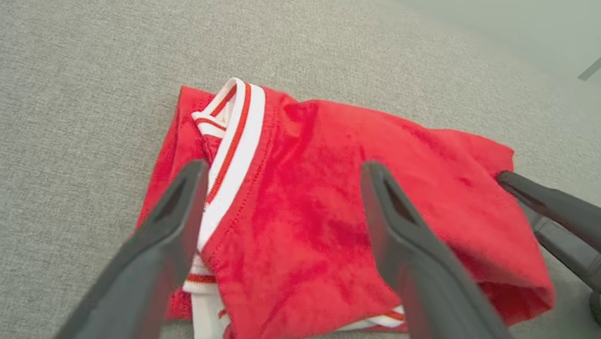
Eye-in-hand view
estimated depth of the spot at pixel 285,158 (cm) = 19.4
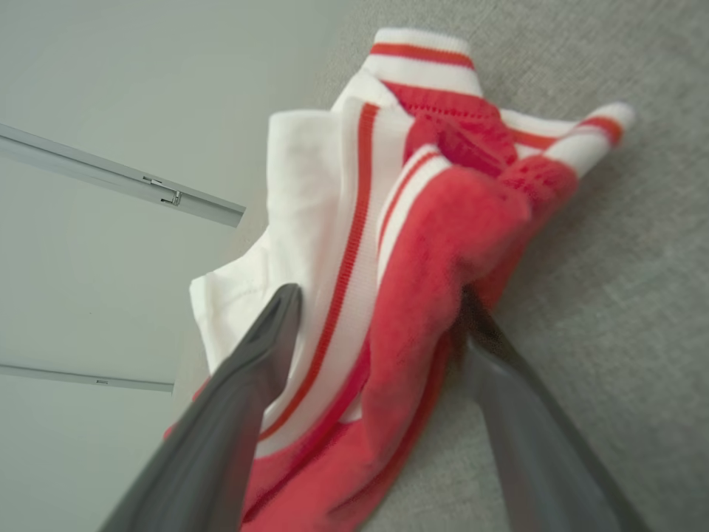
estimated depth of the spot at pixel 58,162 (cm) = 67.3
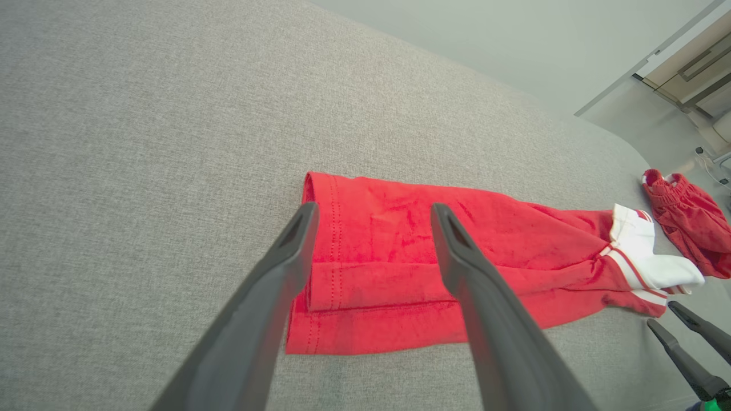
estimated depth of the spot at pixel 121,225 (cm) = 15.9
